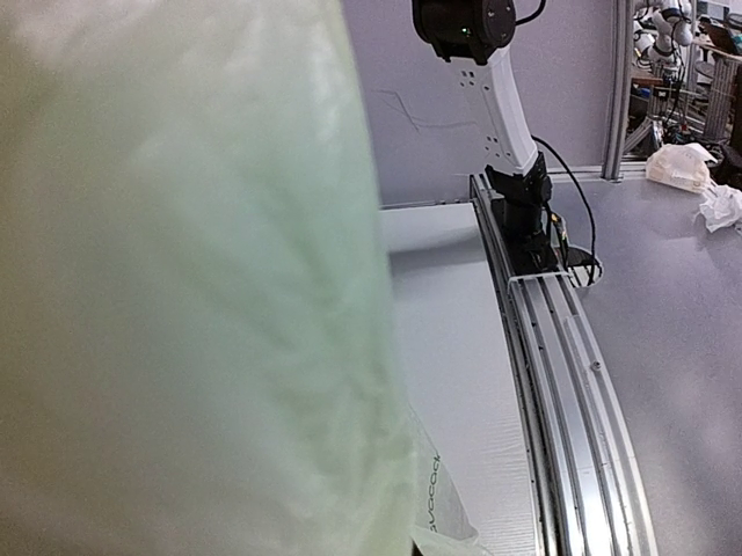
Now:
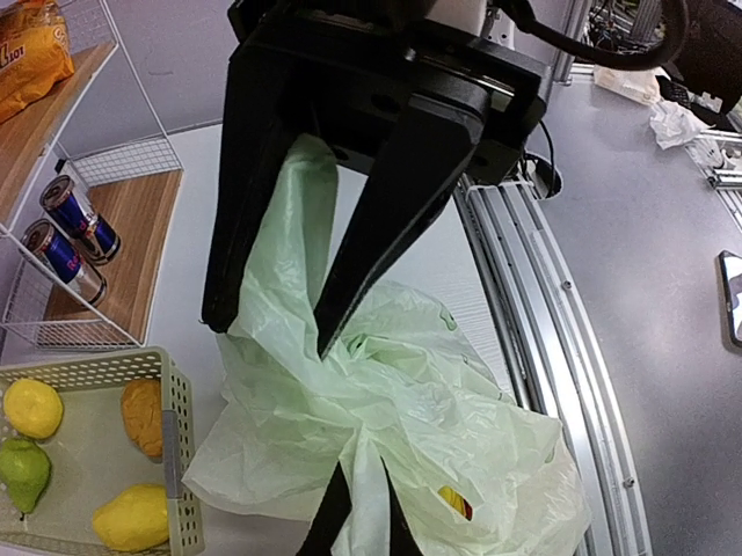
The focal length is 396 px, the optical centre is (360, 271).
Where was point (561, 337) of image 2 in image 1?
[586, 416]
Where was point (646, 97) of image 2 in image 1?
[696, 185]
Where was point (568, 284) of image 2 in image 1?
[598, 364]
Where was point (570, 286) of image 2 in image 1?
[600, 367]
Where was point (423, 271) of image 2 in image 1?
[456, 351]
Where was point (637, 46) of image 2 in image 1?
[710, 146]
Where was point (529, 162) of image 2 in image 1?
[570, 253]
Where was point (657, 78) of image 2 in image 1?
[707, 163]
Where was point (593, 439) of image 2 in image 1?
[610, 519]
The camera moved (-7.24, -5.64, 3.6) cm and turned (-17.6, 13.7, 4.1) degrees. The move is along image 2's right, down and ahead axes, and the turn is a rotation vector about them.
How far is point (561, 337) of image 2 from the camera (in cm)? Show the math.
In image 1: (586, 416)
Lens distortion: too large to triangulate
Estimated depth ≈ 40.6 cm
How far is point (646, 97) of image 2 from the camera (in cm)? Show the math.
In image 1: (696, 185)
Lens distortion: too large to triangulate
Estimated depth ≈ 61.6 cm
